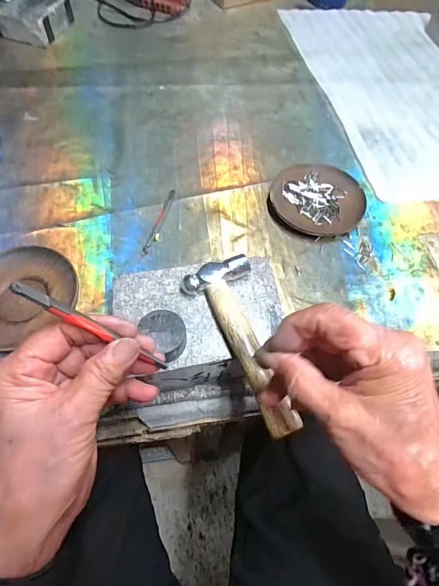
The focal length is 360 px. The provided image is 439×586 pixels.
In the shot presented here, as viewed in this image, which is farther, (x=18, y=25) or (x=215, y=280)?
(x=18, y=25)

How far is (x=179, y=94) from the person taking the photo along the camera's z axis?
55.4cm

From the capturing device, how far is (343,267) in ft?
1.36

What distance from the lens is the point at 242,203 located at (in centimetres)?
44.7

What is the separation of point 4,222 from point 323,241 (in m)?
0.38

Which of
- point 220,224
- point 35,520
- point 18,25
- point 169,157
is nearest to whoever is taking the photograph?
point 35,520

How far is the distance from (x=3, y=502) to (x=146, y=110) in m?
0.52

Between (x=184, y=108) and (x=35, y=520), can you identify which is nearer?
(x=35, y=520)

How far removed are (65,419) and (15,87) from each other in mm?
571

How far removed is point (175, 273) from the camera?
33.1 centimetres

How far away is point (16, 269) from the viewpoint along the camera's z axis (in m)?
0.38

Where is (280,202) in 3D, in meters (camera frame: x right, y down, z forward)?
(0.075, -0.111, 0.448)

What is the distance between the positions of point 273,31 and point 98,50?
31.2cm

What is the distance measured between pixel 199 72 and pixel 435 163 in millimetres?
390

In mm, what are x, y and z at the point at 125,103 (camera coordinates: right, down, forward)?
(-139, -282, 539)

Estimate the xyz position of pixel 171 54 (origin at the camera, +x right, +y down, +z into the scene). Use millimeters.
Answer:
(-80, -400, 608)

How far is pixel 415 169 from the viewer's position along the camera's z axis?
493mm

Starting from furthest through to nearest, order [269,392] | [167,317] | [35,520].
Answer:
[167,317], [269,392], [35,520]

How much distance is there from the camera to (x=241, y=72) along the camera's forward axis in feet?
1.98

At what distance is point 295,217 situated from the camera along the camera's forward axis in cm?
44.1

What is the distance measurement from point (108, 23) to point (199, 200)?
0.45m

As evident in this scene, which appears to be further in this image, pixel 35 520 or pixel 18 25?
pixel 18 25

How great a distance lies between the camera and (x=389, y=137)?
1.733ft
